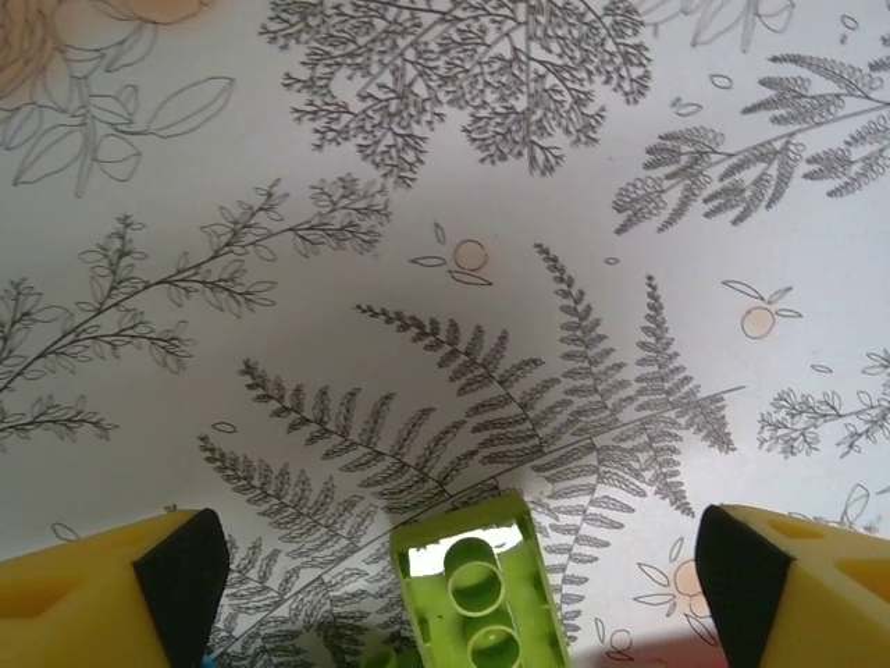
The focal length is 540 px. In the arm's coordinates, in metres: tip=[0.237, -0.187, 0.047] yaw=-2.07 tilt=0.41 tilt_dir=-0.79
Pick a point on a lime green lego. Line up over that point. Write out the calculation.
Lime green lego: at (480, 592)
Where the gripper would land: (441, 470)
Gap right in the image ≈ 0.007 m
Gap up in the image ≈ -0.026 m
Image right, in the arm's axes = (cos(yaw), sin(yaw)) = (cos(-2.07), sin(-2.07)) = (-0.479, -0.878)
Image up, in the arm's axes = (-sin(yaw), cos(yaw)) = (0.878, -0.479)
Move = gap right × image right + gap up × image up = 0.007 × (-0.479, -0.878) + (-0.026) × (0.878, -0.479) = (-0.026, 0.006) m
Goal = tip + move = (0.237, -0.187) + (-0.026, 0.006) = (0.211, -0.181) m
Distance to move = √((-0.026)² + 0.006²) = 0.027 m
Lined up before the move (within 0.02 m)? 0.027 ≥ 0.02, so no
